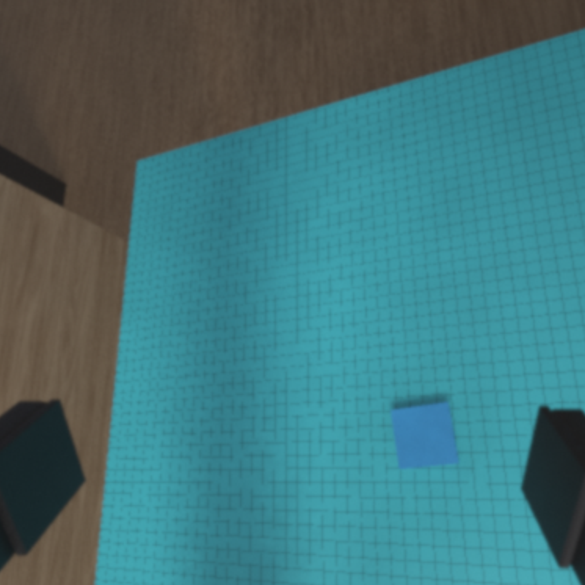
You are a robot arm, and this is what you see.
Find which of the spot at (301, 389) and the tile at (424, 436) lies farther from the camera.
The spot at (301, 389)
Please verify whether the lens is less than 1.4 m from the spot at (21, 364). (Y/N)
Y
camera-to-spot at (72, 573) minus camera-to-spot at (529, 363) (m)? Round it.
0.29 m
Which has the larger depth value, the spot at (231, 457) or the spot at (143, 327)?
The spot at (143, 327)
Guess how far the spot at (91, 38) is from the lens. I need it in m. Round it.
2.24 m
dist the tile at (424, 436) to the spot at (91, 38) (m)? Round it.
2.53 m
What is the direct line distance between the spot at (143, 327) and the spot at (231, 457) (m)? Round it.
0.17 m
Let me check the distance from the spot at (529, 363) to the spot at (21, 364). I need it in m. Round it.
0.59 m
